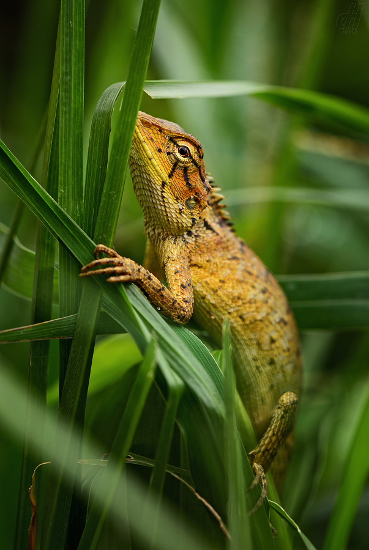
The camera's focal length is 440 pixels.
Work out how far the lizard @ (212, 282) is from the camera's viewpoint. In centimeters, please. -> About 9.6 centimetres from the camera.
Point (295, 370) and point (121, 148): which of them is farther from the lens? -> Point (295, 370) is further away.
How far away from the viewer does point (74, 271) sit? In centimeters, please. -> Looks like 6.5 centimetres.
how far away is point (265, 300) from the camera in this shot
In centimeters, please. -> That's 10.1 centimetres.
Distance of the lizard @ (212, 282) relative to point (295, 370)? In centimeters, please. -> Estimated: 3.0 centimetres.
